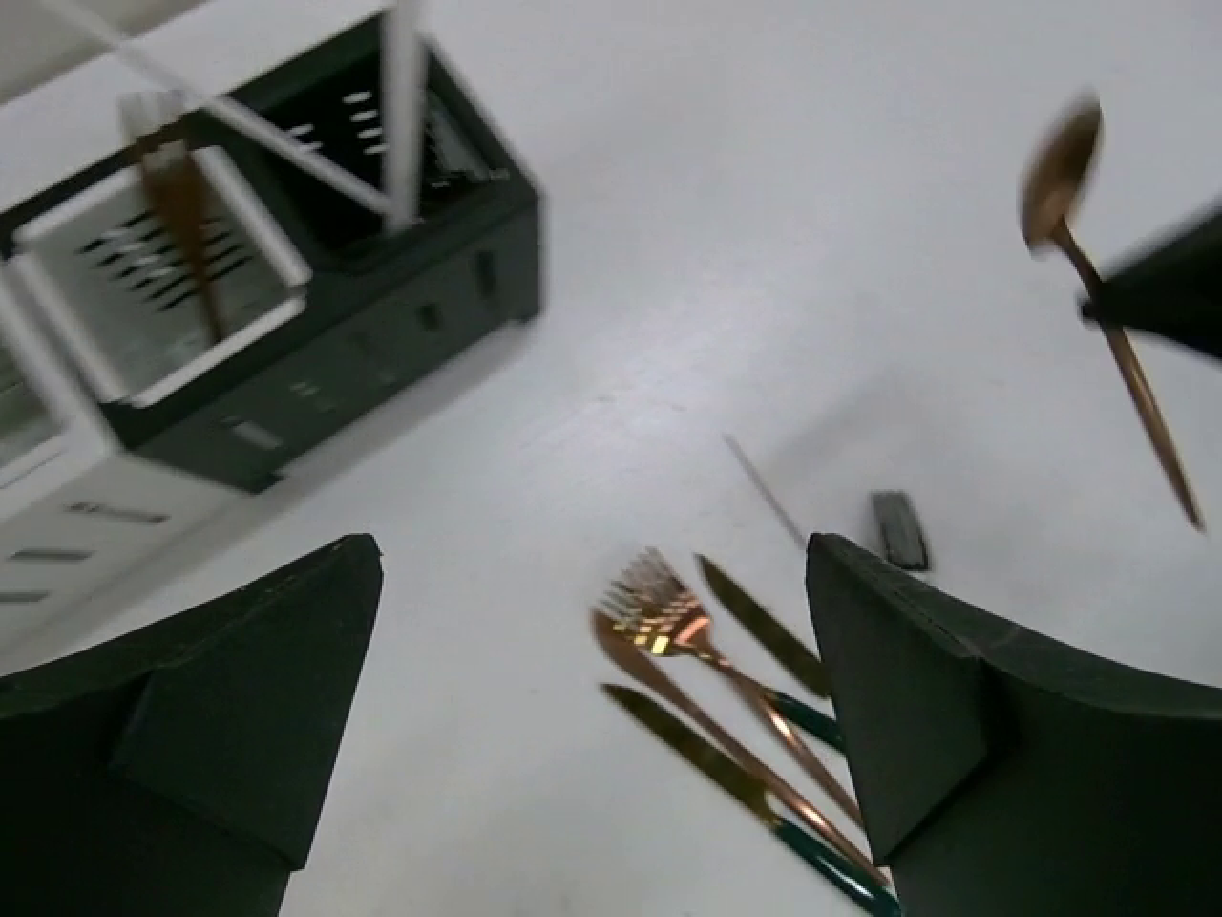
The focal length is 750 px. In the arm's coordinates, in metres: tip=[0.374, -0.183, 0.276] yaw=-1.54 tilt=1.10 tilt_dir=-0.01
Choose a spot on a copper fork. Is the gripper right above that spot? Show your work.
Copper fork: pixel (661, 612)
Going straight down, the gripper lands at: (574, 601)
Gap right in the image ≈ 0.047 m
Gap up in the image ≈ -0.005 m
Image right, in the arm's axes = (cos(yaw), sin(yaw)) = (cos(-1.54), sin(-1.54)) = (0.031, -1.000)
Image up, in the arm's axes = (-sin(yaw), cos(yaw)) = (1.000, 0.031)
Move = gap right * image right + gap up * image up = 0.047 * (0.031, -1.000) + (-0.005) * (1.000, 0.031) = (-0.004, -0.047) m
New position = tip + move = (0.374, -0.183) + (-0.004, -0.047) = (0.370, -0.230) m
Length of the move = sqrt((-0.004)^2 + (-0.047)^2) = 0.047 m
Lined up (within 0.02 m)? 0.047 >= 0.02, so no
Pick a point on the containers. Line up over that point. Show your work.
Containers: pixel (382, 325)
Going straight down, the gripper lands at: (574, 601)
Gap right in the image ≈ -0.082 m
Gap up in the image ≈ 0.111 m
Image right, in the arm's axes = (cos(yaw), sin(yaw)) = (cos(-1.54), sin(-1.54)) = (0.031, -1.000)
Image up, in the arm's axes = (-sin(yaw), cos(yaw)) = (1.000, 0.031)
Move = gap right * image right + gap up * image up = -0.082 * (0.031, -1.000) + 0.111 * (1.000, 0.031) = (0.108, 0.085) m
New position = tip + move = (0.374, -0.183) + (0.108, 0.085) = (0.482, -0.098) m
Length of the move = sqrt(0.108^2 + 0.085^2) = 0.137 m
Lined up before moving (within 0.02 m)? 0.137 >= 0.02, so no
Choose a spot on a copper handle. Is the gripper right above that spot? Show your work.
Copper handle: pixel (182, 220)
Going straight down, the gripper lands at: (574, 601)
Gap right in the image ≈ -0.159 m
Gap up in the image ≈ 0.146 m
Image right, in the arm's axes = (cos(yaw), sin(yaw)) = (cos(-1.54), sin(-1.54)) = (0.031, -1.000)
Image up, in the arm's axes = (-sin(yaw), cos(yaw)) = (1.000, 0.031)
Move = gap right * image right + gap up * image up = -0.159 * (0.031, -1.000) + 0.146 * (1.000, 0.031) = (0.141, 0.164) m
New position = tip + move = (0.374, -0.183) + (0.141, 0.164) = (0.515, -0.019) m
Length of the move = sqrt(0.141^2 + 0.164^2) = 0.216 m
Lined up (within 0.02 m)? 0.216 >= 0.02, so no
